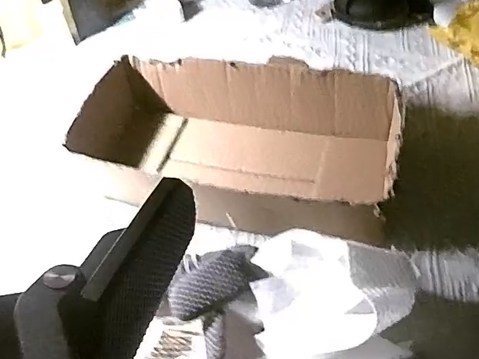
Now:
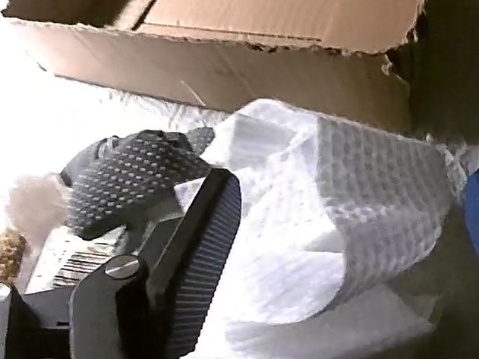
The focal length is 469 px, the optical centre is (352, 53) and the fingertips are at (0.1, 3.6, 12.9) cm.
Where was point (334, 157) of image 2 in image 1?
[357, 264]
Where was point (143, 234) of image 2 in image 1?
[225, 315]
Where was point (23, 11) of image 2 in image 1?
[76, 144]
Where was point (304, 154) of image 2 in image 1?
[340, 264]
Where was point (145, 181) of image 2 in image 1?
[231, 282]
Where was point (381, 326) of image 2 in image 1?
[384, 355]
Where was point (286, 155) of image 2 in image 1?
[325, 264]
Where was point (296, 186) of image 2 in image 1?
[336, 280]
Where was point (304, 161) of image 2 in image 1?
[341, 267]
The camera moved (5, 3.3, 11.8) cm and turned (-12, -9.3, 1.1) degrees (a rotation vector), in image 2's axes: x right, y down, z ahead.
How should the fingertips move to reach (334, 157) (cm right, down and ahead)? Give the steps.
In image 1: (357, 264)
Lens distortion: large, but it has little effect on this depth
Corrected for the turn = (357, 264) rotated by (12, 9.3, -1.1) degrees = (434, 156)
Parallax in x = 434 − 334 = 100 px
Pixels from centre = 434 − 352 = 82 px
Depth = (focal length × move right − pixels from centre × move ahead) / parallax = (469 × 5 − 82 × 11.8) / 100 = (2345 − 967.6) / 100 = 1377.4 / 100 = 13.8 cm
Right of the camera = (x − centre x) × depth / focal length = (334 − 352) × 13.8 / 469 = -0.5 cm
Down from the camera = (y − centre y) × depth / focal length = (157 − 53) × 13.8 / 469 = 3.1 cm
From the fingertips = (right, down, depth) − fingertips = (-0.5, 3.1, 13.8) − (0.1, 3.6, 12.9) = (-0.6, -0.5, 0.9) cm
Between the fingers? maybe
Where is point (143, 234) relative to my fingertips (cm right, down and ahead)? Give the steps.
In image 1: (225, 315)
Lens distortion: large, but it has little effect on this depth
Corrected for the turn = (225, 315) rotated by (12, 9.3, -1.1) degrees = (315, 194)
Parallax in x = 315 − 143 = 172 px
Pixels from centre = 315 − 352 = -37 px
Depth = (focal length × move right − pixels from centre × move ahead) / parallax = (469 × 5 − (-37) × 11.8) / 172 = (2345 − (-436.6)) / 172 = 2781.6 / 172 = 16.2 cm
Right of the camera ≈ -8.3 cm
Down from the camera ≈ 7.2 cm
From the fingertips = (right, down, depth) − fingertips = (-8.3, 7.2, 16.2) − (0.1, 3.6, 12.9) = (-8.4, 3.6, 3.3) cm
Between the fingers? no
